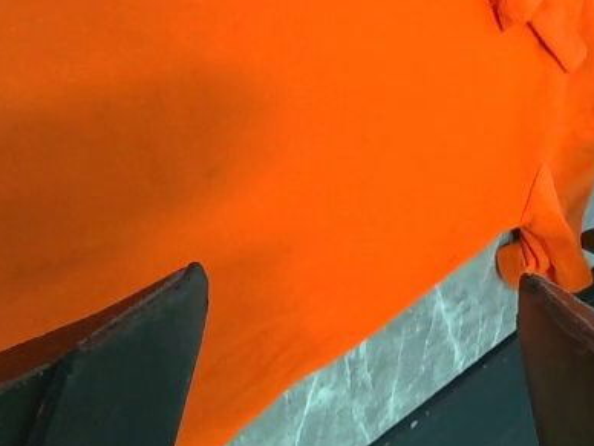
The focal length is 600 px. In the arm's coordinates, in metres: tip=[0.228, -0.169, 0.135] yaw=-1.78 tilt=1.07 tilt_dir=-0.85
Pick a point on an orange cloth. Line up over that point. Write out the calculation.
Orange cloth: pixel (230, 55)
Going straight down, the gripper lands at: (139, 234)
Gap right in the image: about 0.040 m
Gap up in the image: about 0.072 m
Image right, in the arm's axes = (cos(yaw), sin(yaw)) = (cos(-1.78), sin(-1.78)) = (-0.208, -0.978)
Image up, in the arm's axes = (-sin(yaw), cos(yaw)) = (0.978, -0.208)
Move = gap right * image right + gap up * image up = 0.040 * (-0.208, -0.978) + 0.072 * (0.978, -0.208) = (0.062, -0.054) m
New position = tip + move = (0.228, -0.169) + (0.062, -0.054) = (0.290, -0.223) m
Length of the move = sqrt(0.062^2 + (-0.054)^2) = 0.082 m
Already lined up (within 0.02 m)? 0.082 >= 0.02, so no
